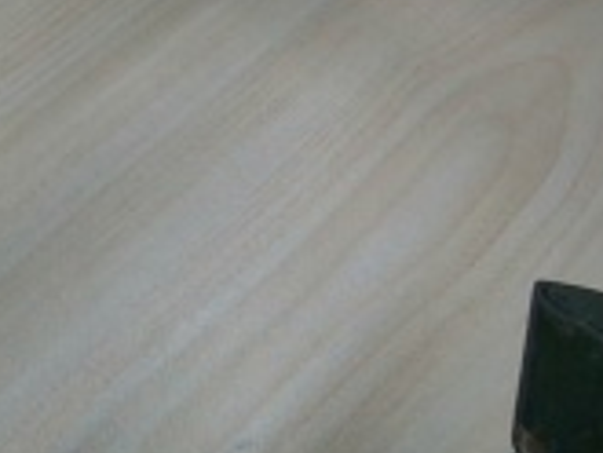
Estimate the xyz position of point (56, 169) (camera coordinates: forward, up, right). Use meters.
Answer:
(0.150, 0.011, -0.048)

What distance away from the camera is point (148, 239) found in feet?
0.472

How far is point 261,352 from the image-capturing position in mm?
135

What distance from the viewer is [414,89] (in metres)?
0.172

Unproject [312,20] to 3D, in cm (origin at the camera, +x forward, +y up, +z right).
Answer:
(18.0, 4.5, 0.2)

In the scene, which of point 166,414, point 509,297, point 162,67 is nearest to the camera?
point 166,414

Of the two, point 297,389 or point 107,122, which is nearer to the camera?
point 297,389

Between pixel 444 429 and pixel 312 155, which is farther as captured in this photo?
pixel 312 155

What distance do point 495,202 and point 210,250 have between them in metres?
0.055

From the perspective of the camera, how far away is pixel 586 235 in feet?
0.515

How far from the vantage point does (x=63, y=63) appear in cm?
16.5

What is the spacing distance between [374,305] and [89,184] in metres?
0.058

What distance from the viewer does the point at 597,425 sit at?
85 mm

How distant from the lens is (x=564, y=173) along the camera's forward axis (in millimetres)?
165

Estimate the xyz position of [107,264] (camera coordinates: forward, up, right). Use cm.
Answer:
(14.0, -0.7, -3.5)

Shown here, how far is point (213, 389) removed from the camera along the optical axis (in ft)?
0.425

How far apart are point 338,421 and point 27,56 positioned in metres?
0.100

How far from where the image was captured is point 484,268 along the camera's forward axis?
0.492ft

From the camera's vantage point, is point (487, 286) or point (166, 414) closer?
point (166, 414)

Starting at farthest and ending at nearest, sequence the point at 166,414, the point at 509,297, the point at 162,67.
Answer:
the point at 162,67 > the point at 509,297 > the point at 166,414

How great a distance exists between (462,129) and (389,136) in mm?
15

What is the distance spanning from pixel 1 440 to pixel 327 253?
0.066 m
